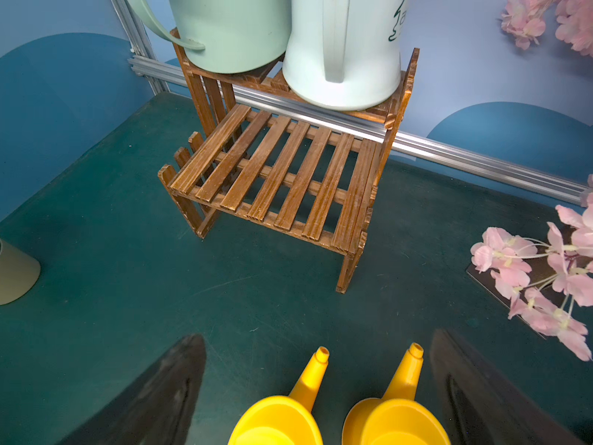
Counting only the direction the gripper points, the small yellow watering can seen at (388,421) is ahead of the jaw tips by 8.1 centimetres.
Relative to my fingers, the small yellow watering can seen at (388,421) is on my right.
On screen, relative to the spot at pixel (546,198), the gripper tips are lower.
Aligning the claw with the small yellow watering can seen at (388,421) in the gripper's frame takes 8.1 centimetres to the right and 21.3 centimetres down.
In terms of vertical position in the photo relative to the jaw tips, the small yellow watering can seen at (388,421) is further down.
